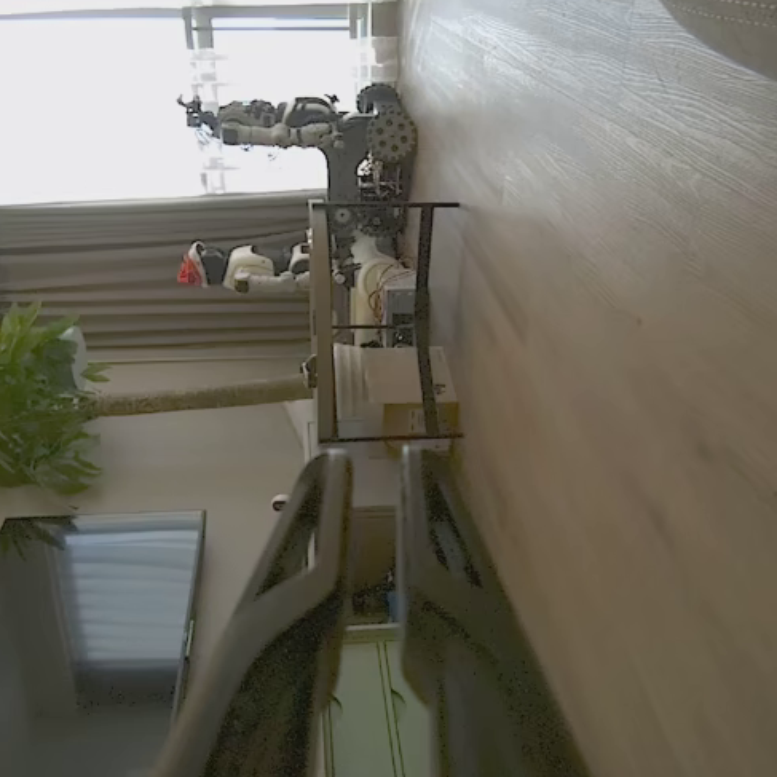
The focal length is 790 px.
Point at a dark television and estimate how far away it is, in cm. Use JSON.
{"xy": [39, 723], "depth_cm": 238.5}
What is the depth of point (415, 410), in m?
2.52
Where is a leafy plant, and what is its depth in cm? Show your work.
Pixel: (10, 407)
Edge pixels: (2, 315), (18, 486)
Size in the image = √((18 - 2)² + (486 - 315)²) = 172 px
Actual size ≈ 83.6 cm
Distance from the camera = focal length × actual size / size in the image = 790 × 83.6 / 172 = 384.0 cm
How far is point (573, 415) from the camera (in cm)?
154.9
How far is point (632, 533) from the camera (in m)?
1.28
